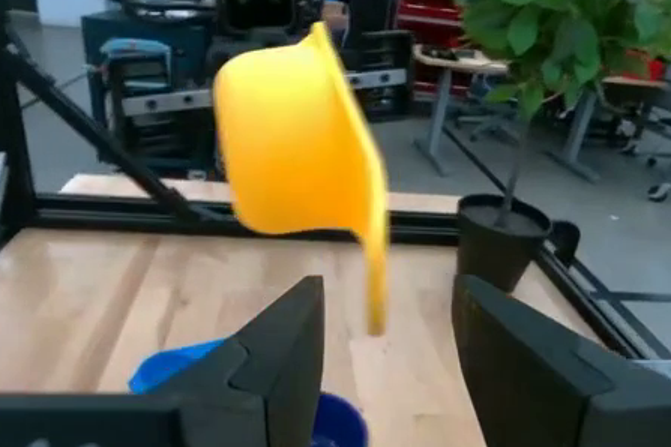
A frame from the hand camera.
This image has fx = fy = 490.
the dark blue cup at x=340, y=432 left or right of hand	Left.
the dark blue cup at x=340, y=432 offset above or below gripper aim (wrist camera)	Down by 22.2 cm.
the dark blue cup at x=340, y=432 depth value	35.8 cm.
